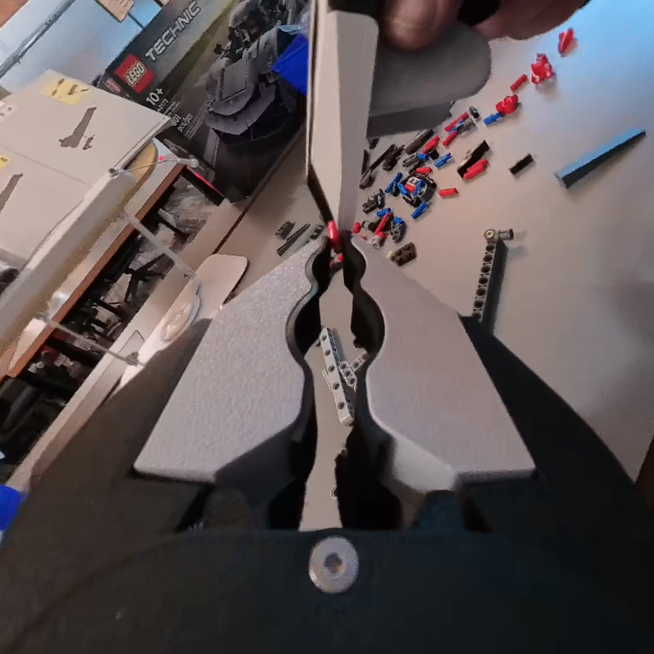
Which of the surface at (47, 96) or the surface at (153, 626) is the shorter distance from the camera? the surface at (153, 626)
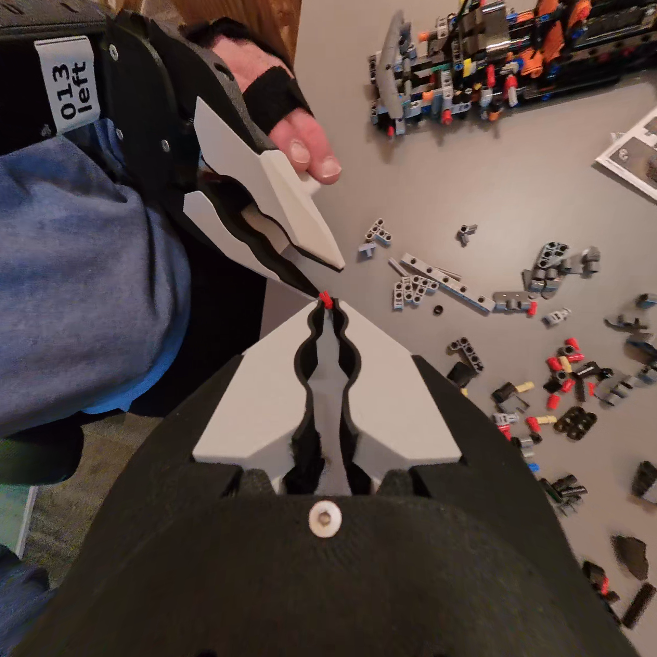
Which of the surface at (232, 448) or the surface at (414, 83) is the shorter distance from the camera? the surface at (232, 448)
